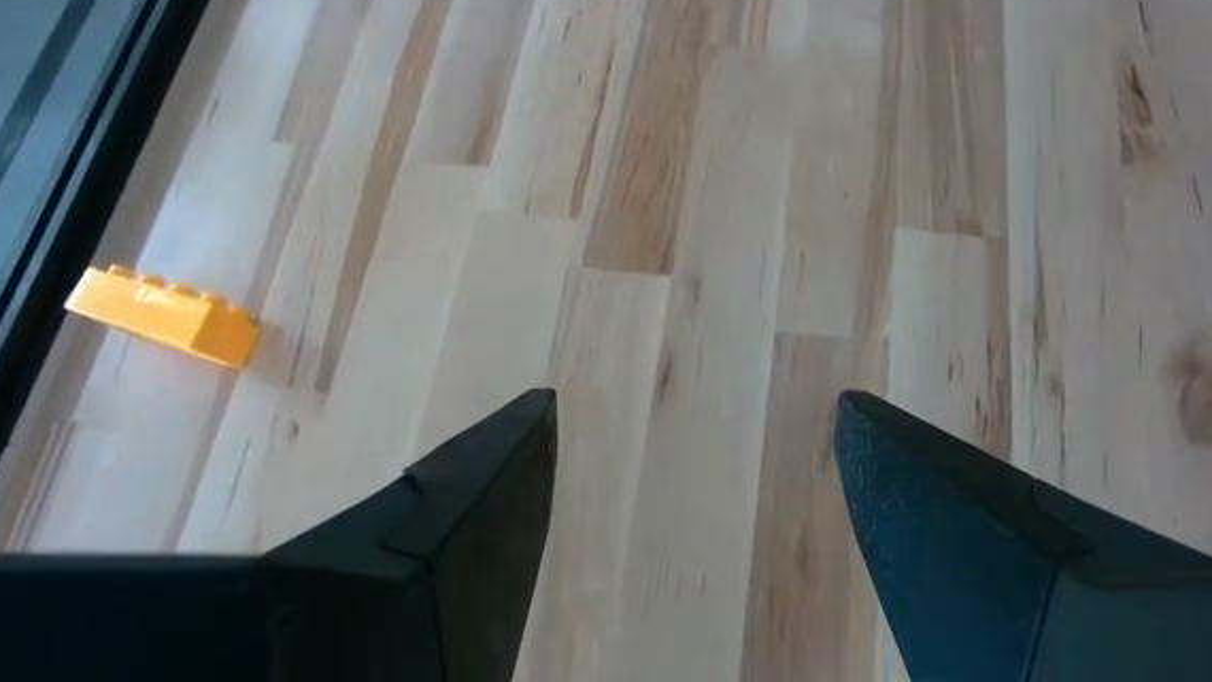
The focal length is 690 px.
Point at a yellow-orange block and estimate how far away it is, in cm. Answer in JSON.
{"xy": [179, 317], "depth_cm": 27.1}
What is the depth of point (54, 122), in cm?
154.1
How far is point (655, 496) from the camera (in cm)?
25.7
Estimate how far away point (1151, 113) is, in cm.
28.6
